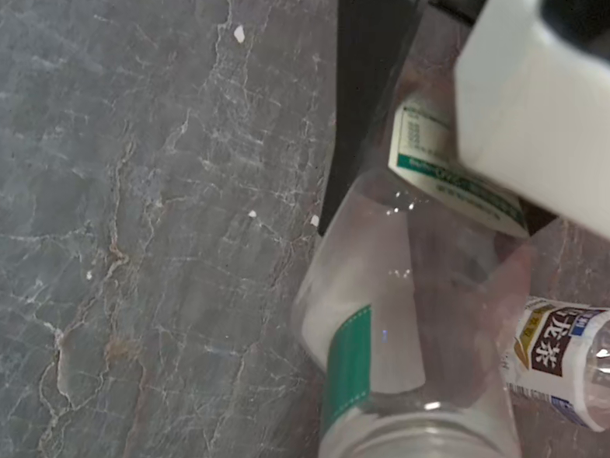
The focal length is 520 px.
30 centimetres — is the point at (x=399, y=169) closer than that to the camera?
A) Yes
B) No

A

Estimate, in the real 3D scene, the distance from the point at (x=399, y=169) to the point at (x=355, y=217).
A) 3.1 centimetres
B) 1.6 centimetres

B

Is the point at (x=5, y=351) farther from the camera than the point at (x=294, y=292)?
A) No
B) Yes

A

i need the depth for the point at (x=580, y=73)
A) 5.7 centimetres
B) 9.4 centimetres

A

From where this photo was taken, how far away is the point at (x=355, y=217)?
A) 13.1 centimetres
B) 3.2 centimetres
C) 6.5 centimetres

A

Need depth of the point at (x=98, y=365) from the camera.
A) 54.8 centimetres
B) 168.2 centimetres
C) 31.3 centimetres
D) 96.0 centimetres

C

